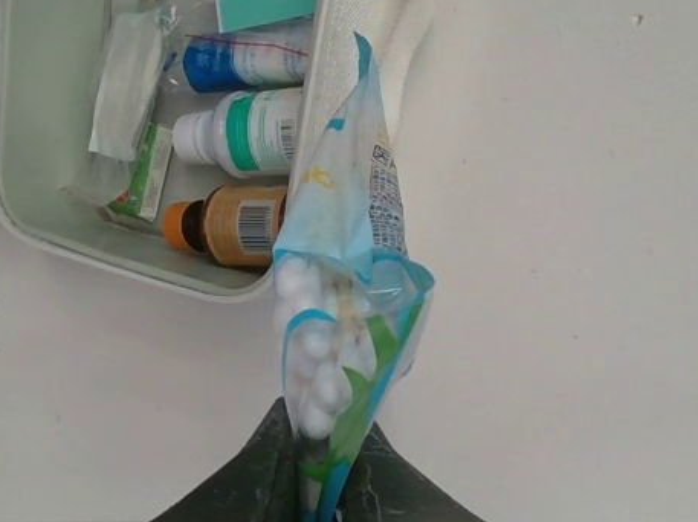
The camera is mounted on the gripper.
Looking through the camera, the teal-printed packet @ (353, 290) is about 12.7 cm away.
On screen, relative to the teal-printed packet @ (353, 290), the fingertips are lower.
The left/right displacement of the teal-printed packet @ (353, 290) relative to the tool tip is 0.7 cm to the right.
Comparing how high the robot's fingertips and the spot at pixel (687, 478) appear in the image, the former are higher.
